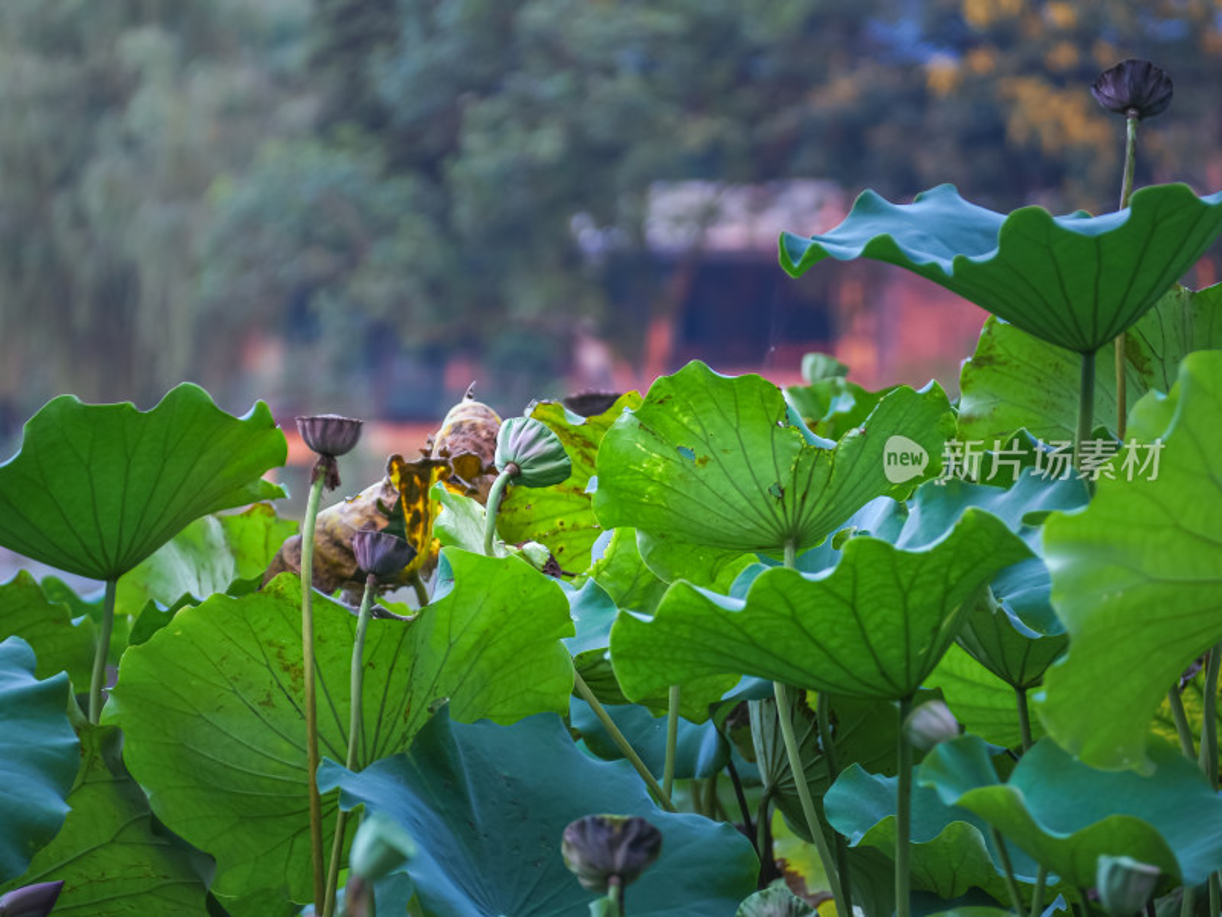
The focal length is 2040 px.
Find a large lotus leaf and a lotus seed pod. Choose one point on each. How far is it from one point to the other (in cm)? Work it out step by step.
Large lotus leaf: pixel (255, 700), depth: about 226.2 cm
Lotus seed pod: pixel (610, 850), depth: about 179.3 cm
Offset in the image plane: about 40.0 cm
Depth offset = 226.2 - 179.3 = 46.9 cm
Total distance = sqrt(offset in the image plane^2 + depth offset^2) = sqrt(40.0^2 + 46.9^2) = 61.6 cm
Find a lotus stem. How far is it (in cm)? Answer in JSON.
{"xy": [1121, 205], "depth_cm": 224.4}
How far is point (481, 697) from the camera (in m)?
2.265
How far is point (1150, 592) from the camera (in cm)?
179.9
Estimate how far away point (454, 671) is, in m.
2.247
